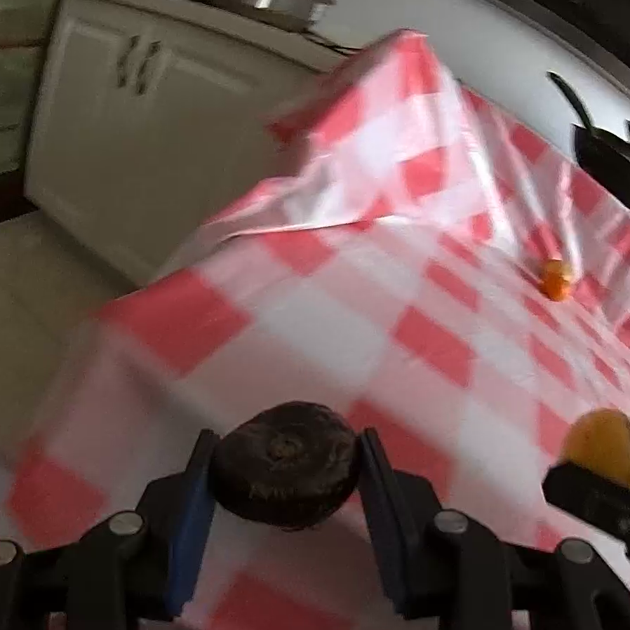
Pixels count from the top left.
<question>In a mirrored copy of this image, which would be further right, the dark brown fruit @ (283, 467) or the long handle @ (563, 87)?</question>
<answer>the dark brown fruit</answer>
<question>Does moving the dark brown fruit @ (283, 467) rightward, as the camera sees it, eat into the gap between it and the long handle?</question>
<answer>yes</answer>
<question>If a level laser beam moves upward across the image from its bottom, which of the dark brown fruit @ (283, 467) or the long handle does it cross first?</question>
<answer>the dark brown fruit</answer>
